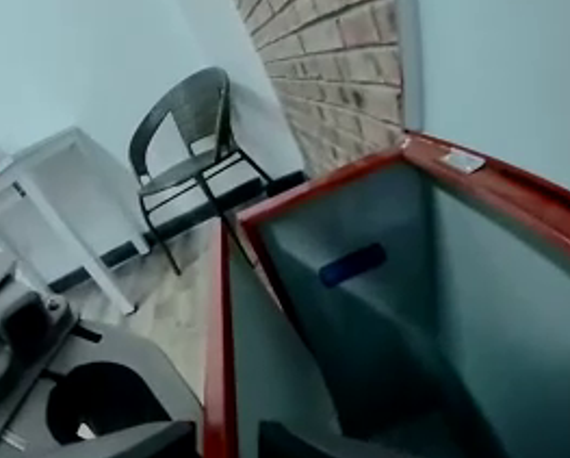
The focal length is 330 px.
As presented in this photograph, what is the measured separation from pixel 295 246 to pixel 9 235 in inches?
75.12

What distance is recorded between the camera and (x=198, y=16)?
119.5 centimetres

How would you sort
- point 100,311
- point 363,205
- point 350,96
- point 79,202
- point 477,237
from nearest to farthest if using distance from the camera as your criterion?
point 477,237
point 363,205
point 350,96
point 100,311
point 79,202

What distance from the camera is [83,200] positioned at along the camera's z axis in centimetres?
148.4

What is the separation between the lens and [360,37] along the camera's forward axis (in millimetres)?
445

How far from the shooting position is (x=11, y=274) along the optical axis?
0.121 metres

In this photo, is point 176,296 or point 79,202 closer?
point 176,296

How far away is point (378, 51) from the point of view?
0.422 meters

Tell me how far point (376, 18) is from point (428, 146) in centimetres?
22.4

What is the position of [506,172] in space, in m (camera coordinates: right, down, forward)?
(0.144, -0.038, 0.199)

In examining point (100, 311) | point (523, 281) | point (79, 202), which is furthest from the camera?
point (79, 202)

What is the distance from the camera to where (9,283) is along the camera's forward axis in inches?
4.54

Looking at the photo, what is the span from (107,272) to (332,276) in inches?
43.44

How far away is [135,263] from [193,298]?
2.177ft

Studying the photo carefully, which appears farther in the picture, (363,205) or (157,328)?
(157,328)

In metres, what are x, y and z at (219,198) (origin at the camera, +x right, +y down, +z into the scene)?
(-0.333, -0.161, 1.665)

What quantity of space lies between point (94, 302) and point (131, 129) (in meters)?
0.872

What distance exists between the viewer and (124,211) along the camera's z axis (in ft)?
5.078

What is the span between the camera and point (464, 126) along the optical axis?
0.260 metres

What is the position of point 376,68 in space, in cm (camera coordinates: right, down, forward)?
(13.3, -22.9, 45.2)

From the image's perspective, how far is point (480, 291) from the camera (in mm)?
290

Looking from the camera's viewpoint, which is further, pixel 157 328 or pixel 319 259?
pixel 157 328

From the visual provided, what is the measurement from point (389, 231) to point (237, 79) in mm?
1212
